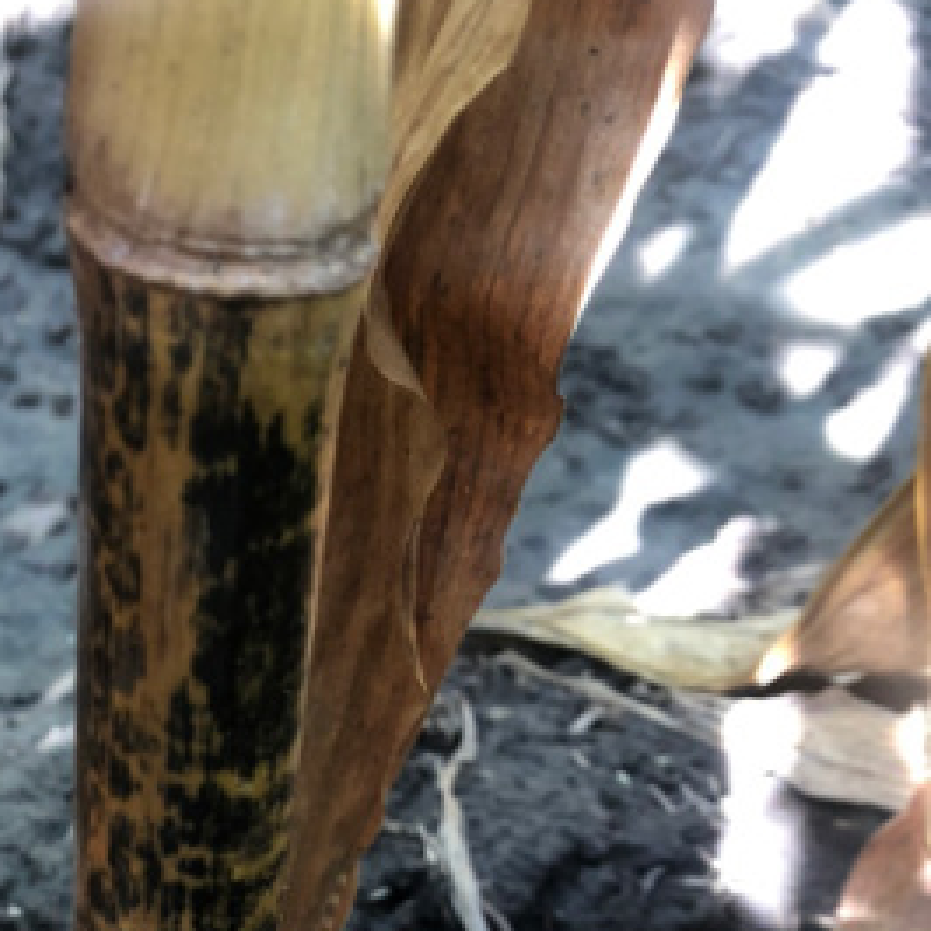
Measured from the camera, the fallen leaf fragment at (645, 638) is 648mm away.
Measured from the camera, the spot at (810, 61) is 888mm away.
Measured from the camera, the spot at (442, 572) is 369mm away.
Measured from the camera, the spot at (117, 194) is 290mm away.
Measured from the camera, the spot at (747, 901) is 592mm away.
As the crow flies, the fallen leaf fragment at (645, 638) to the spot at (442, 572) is 290mm.
